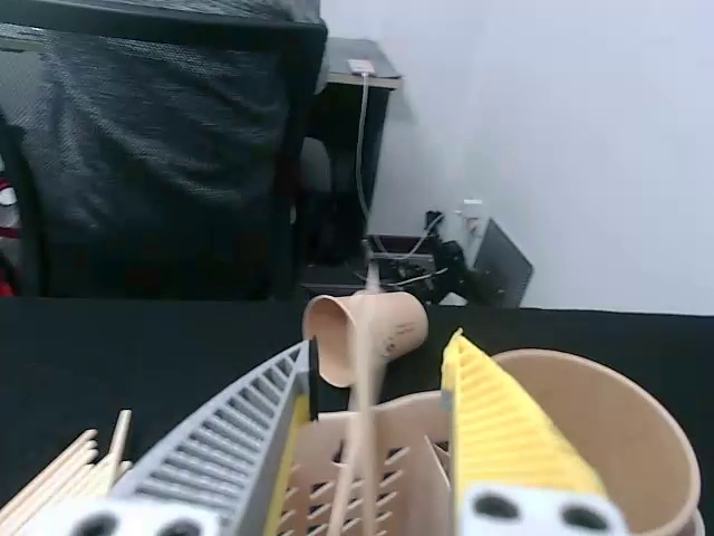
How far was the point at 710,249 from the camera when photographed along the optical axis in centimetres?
78.4

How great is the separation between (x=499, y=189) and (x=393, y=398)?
1032 millimetres

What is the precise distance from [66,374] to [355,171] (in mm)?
1269

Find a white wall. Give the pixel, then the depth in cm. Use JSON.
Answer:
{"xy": [558, 134], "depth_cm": 110.5}

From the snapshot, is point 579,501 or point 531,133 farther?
point 531,133

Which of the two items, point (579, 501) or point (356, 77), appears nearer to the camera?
point (579, 501)

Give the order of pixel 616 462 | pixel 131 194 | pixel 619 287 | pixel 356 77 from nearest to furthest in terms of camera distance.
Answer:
pixel 616 462, pixel 131 194, pixel 619 287, pixel 356 77

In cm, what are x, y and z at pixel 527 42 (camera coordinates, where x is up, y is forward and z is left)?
(51.6, 119.9, -43.1)

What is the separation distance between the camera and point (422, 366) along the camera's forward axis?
44.5 cm

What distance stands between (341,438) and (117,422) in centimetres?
22.4

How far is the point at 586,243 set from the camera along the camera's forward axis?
40.61 inches

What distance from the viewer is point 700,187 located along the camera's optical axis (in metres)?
0.799

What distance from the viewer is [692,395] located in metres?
0.455

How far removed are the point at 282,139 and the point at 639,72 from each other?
25.73 inches

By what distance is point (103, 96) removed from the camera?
0.618 m

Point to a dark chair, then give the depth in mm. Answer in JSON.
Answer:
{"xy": [146, 146], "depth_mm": 660}

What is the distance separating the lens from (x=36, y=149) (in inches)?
26.84

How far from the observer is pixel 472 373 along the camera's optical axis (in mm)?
114

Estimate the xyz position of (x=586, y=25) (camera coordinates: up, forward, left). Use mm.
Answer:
(473, 1016, -483)
